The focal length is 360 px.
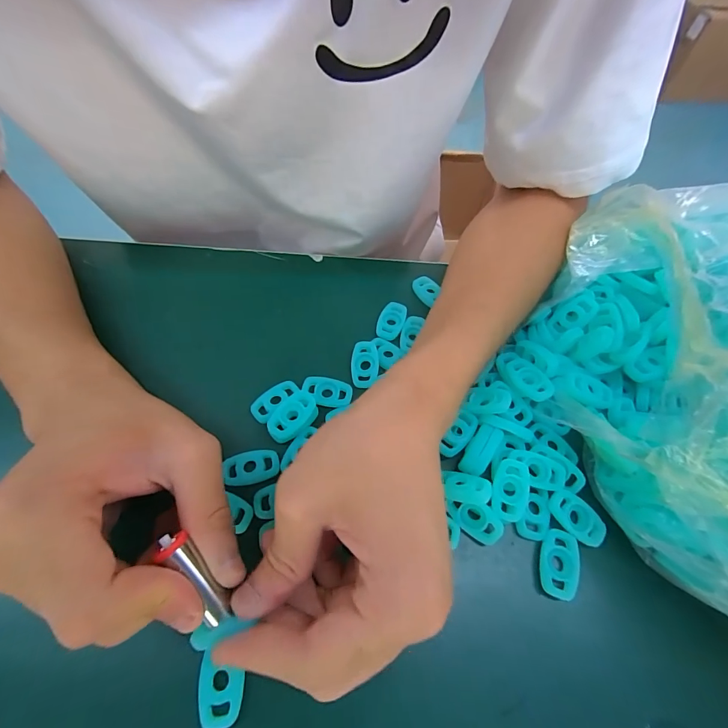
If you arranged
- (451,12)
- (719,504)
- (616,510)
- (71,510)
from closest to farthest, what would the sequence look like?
(71,510) → (719,504) → (451,12) → (616,510)

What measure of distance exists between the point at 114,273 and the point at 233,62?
18.9 cm

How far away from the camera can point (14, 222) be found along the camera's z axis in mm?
239

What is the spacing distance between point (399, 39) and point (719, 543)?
275 mm

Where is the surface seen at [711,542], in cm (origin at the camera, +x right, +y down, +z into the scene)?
(15.0, 7.7, 15.7)

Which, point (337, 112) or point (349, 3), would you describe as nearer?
point (349, 3)

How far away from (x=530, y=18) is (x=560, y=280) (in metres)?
0.140

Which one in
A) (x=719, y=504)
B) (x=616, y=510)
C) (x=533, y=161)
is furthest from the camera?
(x=533, y=161)

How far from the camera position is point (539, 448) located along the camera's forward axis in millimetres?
215

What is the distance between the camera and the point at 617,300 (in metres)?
0.238

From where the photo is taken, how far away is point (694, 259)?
0.538 feet

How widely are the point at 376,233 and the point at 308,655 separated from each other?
0.835 ft

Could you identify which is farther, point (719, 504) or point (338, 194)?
point (338, 194)

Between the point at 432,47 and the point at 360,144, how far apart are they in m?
0.058

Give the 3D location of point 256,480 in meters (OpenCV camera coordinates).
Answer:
(-0.061, 0.066, 0.206)

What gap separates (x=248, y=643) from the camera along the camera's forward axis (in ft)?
0.451

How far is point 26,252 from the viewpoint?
233 mm

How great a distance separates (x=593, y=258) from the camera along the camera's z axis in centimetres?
23.5

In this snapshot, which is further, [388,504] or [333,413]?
[333,413]

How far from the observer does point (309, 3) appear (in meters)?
0.162

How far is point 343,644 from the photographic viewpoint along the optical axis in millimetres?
122

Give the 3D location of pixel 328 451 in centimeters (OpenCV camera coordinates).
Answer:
(-1.5, 3.7, 15.5)

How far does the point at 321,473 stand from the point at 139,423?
84 millimetres
